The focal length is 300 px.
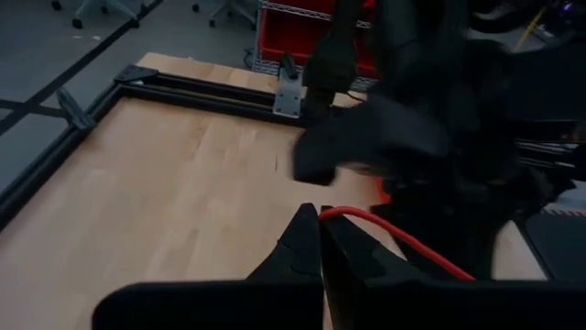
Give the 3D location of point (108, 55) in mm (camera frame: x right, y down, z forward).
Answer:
(-1306, -785, 2055)

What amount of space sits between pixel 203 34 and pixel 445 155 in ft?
9.28

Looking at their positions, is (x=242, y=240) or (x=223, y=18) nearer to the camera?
(x=242, y=240)

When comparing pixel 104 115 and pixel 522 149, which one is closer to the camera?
pixel 104 115

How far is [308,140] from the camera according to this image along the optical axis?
0.13 metres

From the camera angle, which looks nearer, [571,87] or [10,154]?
[571,87]

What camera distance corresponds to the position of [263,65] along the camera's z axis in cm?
188.2

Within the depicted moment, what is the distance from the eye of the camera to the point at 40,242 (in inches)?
13.22

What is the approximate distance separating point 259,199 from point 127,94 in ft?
1.10

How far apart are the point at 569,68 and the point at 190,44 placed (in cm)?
265.5

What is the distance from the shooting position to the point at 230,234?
390 mm

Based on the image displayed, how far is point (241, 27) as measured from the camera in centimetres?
283.5

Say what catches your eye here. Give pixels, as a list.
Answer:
- wire (409, 240)

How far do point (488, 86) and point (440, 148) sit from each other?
1.99 inches

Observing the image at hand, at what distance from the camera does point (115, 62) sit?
2.01 m

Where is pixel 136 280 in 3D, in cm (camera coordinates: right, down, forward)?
(-17.6, 12.5, 32.8)

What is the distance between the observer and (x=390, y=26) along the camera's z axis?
0.597ft

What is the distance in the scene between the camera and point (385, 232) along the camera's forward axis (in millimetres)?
438
